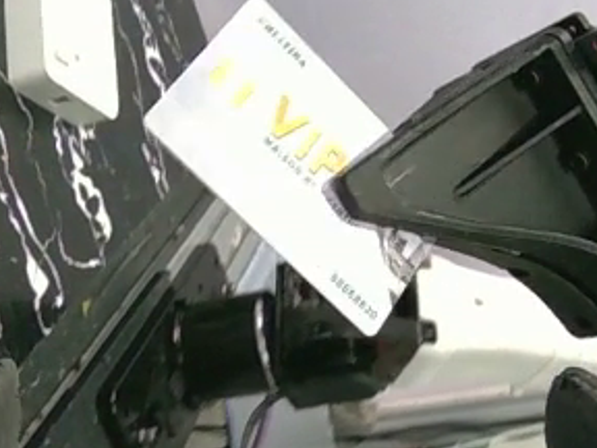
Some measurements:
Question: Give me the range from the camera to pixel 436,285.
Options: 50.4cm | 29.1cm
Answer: 50.4cm

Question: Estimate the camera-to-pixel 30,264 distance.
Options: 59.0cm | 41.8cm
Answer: 41.8cm

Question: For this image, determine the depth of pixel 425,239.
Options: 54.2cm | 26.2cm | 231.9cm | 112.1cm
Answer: 26.2cm

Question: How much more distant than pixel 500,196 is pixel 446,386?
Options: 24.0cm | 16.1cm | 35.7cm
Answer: 24.0cm

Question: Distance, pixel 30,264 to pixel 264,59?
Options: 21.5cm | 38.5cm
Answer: 21.5cm

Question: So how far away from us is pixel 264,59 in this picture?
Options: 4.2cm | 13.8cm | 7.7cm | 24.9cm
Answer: 24.9cm

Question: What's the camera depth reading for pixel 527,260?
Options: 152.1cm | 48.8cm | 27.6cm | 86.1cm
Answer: 27.6cm

